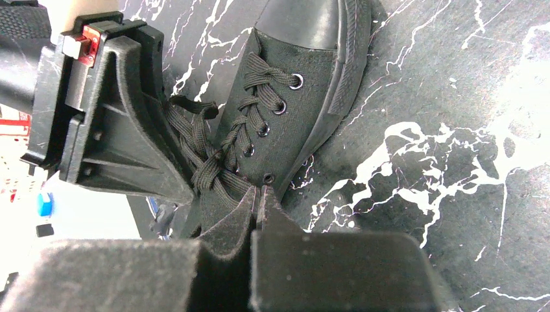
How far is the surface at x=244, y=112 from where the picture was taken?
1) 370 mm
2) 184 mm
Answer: 2
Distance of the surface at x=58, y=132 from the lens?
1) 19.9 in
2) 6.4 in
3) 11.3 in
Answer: 2
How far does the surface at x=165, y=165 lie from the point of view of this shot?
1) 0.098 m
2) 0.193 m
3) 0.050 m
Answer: 2
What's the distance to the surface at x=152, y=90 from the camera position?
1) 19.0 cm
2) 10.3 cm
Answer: 1
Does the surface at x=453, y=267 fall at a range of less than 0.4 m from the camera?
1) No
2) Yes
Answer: 2
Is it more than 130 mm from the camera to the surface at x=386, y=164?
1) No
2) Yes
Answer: 2
